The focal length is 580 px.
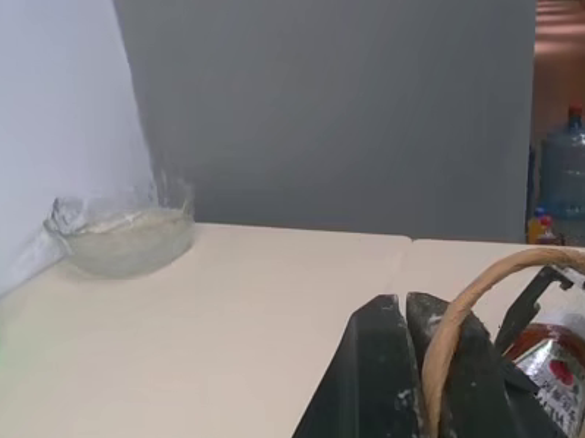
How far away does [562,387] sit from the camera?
305 mm

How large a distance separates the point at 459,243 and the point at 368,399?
583 mm

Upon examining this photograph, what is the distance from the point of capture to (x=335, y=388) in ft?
0.22

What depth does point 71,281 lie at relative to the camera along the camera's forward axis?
2.165 feet

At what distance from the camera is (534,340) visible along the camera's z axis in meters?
0.33

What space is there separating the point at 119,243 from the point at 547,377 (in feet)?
1.52

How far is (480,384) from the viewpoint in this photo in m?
0.06

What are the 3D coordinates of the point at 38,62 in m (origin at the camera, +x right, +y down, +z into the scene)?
(-0.278, -0.172, 0.686)

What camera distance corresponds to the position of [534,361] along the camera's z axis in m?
0.31

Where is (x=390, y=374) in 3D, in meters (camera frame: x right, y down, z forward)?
(0.012, 0.018, 0.066)

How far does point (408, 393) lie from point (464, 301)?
0.063 feet

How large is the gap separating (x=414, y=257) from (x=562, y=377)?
300 millimetres

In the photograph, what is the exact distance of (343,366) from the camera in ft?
0.23

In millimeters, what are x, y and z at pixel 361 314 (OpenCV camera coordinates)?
(10, 13, 80)

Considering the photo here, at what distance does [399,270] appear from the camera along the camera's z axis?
0.58 m

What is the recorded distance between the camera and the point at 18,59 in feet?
2.18

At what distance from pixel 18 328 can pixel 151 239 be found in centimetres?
15.4
